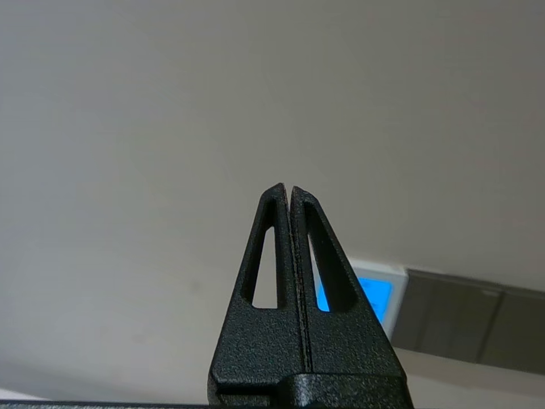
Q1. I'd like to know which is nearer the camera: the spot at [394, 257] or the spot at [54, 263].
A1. The spot at [394, 257].

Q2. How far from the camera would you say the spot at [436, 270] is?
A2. Around 13.7 inches.

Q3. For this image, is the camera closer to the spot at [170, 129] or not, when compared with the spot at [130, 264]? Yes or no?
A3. Yes.

